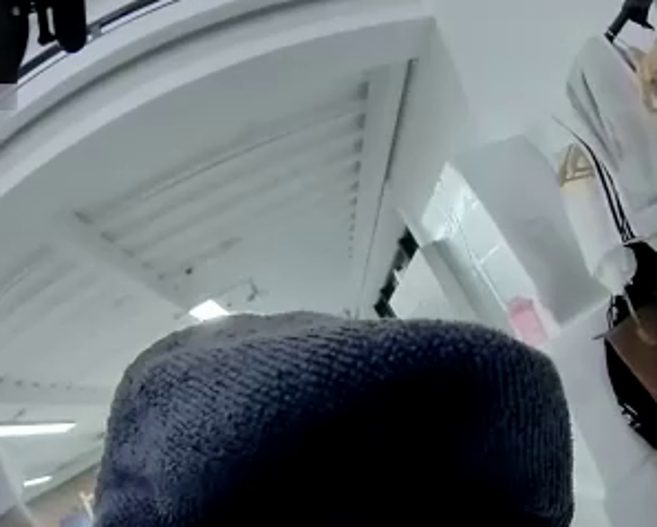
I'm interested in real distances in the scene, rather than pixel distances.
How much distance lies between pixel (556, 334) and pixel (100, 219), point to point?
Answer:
roughly 220 cm
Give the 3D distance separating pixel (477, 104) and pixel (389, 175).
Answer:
roughly 116 cm
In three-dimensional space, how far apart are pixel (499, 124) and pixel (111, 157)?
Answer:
roughly 154 cm
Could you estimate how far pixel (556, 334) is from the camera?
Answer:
roughly 79 cm
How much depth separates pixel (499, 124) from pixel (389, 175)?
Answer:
roughly 122 cm
